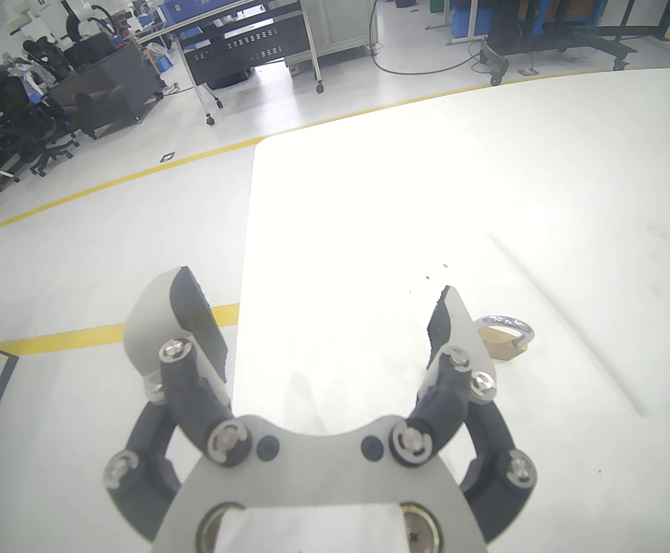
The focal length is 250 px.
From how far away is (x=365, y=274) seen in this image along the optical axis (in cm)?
26.9

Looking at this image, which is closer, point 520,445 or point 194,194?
point 520,445

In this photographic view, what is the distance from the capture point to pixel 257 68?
119.23 inches

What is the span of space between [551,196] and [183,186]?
2.14 m

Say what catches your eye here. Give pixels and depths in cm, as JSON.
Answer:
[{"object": "lock", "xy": [503, 339], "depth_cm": 18.4}]

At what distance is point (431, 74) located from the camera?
2011 mm

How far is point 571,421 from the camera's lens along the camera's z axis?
16.9 centimetres

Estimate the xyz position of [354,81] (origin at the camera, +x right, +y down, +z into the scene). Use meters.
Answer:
(0.267, -1.787, 2.233)

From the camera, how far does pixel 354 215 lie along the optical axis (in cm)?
31.7

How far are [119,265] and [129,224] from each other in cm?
38.8

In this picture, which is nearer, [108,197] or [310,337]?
[310,337]

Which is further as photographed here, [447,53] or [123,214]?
[447,53]

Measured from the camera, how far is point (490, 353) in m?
0.20

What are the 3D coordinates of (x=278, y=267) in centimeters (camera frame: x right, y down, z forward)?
(-5.6, -1.1, 29.8)

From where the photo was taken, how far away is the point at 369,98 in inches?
78.42

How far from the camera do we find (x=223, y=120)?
236.0cm

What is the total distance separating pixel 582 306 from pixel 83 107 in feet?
15.21

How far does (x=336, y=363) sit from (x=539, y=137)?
40.7cm
